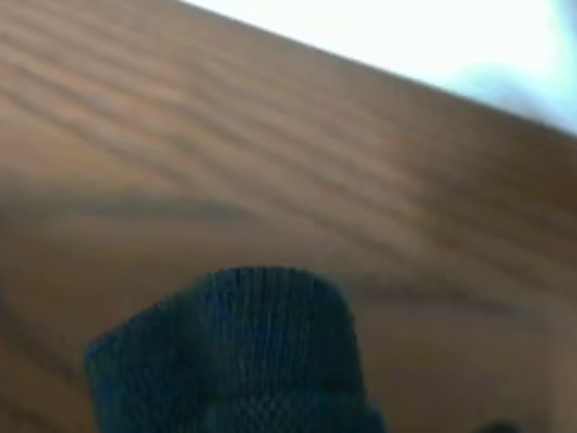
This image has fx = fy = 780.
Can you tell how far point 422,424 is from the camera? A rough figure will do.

9 inches.

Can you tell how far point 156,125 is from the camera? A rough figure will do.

10 inches.

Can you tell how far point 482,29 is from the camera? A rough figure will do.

9 inches.

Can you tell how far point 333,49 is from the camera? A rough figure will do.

11 inches.

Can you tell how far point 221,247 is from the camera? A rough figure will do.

10 inches.

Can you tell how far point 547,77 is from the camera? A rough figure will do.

9 inches.

